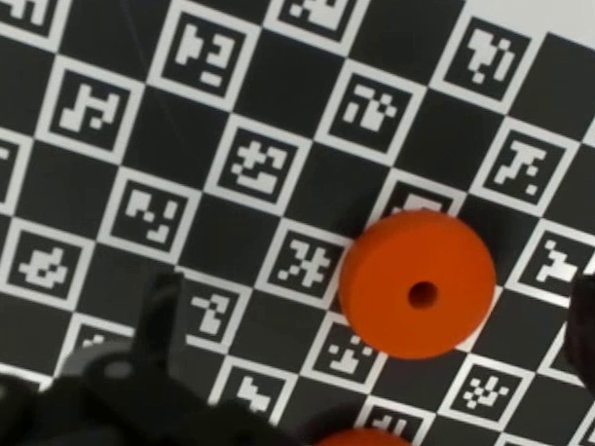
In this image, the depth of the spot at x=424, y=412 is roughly 197 millimetres.
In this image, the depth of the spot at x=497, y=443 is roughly 204 millimetres.
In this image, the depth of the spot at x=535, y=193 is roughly 176 millimetres.
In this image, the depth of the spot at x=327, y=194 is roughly 170 millimetres.
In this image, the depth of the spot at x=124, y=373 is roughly 112 millimetres.
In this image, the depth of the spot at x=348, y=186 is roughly 169 millimetres.
